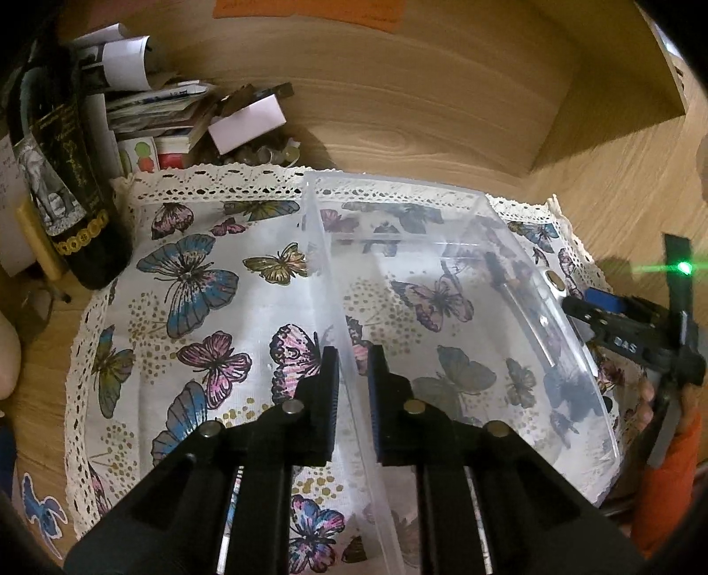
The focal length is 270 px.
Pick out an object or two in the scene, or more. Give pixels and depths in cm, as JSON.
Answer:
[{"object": "bin", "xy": [522, 319], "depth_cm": 23.8}]

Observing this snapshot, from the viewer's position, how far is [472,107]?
299 mm

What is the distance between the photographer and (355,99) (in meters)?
0.28

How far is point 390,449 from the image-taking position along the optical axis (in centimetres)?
6.5

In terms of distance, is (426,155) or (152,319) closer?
(152,319)

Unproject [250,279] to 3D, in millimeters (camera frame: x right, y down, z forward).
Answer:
(-79, -5, 198)

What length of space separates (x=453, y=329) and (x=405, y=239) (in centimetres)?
10.3

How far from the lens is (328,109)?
27.9 cm

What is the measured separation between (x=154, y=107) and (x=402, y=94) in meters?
0.28

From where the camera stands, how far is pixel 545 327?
0.23 metres

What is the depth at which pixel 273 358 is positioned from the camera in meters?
0.16

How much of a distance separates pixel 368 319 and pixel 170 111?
0.752 feet

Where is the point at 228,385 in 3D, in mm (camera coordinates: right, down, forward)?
(-77, 61, 145)

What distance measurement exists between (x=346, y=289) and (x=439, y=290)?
8.6 centimetres

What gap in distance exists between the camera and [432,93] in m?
0.28

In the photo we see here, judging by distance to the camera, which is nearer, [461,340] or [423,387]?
[423,387]

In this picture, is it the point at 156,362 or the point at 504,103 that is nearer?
the point at 156,362

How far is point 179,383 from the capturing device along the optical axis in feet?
0.45
